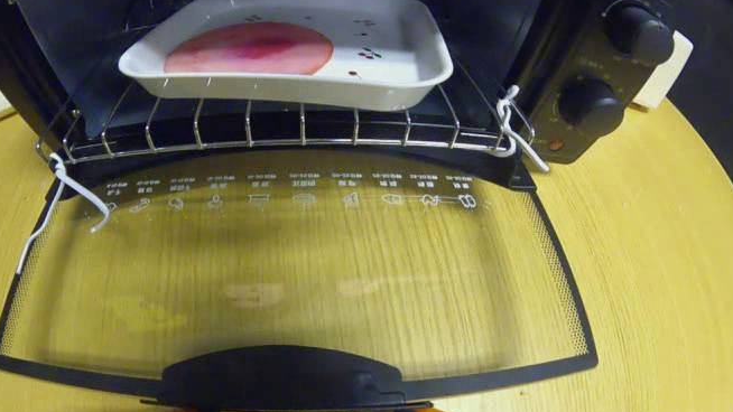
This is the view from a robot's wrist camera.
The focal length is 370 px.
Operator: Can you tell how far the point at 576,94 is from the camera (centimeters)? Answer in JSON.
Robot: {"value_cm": 17.2}
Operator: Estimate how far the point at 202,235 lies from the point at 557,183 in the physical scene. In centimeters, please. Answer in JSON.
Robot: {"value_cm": 24.7}
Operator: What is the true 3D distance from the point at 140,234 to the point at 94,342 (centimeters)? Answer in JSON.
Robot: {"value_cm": 7.2}
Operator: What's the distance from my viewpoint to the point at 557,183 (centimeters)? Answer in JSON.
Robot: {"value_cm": 25.4}
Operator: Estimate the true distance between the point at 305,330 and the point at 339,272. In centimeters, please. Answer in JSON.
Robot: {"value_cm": 3.9}
